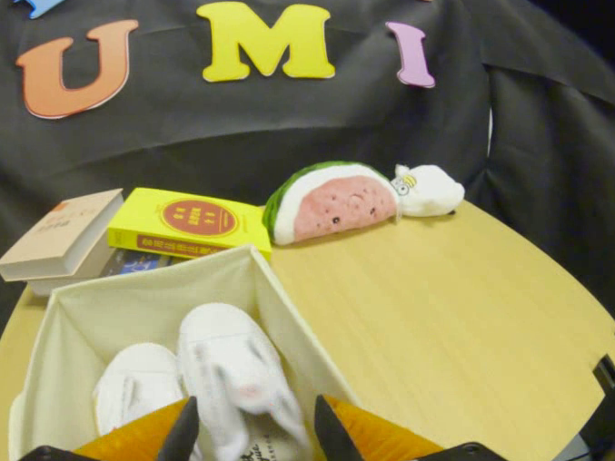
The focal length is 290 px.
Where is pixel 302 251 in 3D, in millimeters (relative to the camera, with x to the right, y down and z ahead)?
(-10, 44, 535)

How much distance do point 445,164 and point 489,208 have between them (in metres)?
0.315

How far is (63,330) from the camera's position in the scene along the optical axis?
17.5cm

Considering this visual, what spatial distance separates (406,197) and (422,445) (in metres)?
0.625

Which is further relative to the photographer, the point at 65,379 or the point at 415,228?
the point at 415,228

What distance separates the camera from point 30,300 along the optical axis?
13.30 inches

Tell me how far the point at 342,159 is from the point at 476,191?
27.21 inches

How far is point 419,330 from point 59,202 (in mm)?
808

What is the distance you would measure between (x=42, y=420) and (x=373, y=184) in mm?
625

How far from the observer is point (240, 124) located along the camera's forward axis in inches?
25.98

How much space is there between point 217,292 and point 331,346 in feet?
0.574

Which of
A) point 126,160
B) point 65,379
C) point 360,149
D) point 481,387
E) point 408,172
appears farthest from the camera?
point 360,149

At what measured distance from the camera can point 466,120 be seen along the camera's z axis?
0.937 metres

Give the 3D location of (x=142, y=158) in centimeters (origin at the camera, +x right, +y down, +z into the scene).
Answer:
(-37.3, -21.0, 58.8)

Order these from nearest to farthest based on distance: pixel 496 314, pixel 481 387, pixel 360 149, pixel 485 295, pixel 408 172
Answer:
pixel 481 387 → pixel 496 314 → pixel 485 295 → pixel 408 172 → pixel 360 149

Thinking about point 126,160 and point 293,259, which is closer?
point 293,259

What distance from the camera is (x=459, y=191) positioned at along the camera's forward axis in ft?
2.113

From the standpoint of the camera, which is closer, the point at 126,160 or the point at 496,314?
the point at 496,314

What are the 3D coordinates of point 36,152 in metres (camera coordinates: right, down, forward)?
(-0.617, -0.256, 0.442)

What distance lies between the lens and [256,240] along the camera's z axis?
47.0 cm

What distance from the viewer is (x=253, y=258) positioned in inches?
9.43

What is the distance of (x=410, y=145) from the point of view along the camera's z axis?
2.961 ft

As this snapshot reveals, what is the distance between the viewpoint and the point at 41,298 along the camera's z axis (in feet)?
1.143
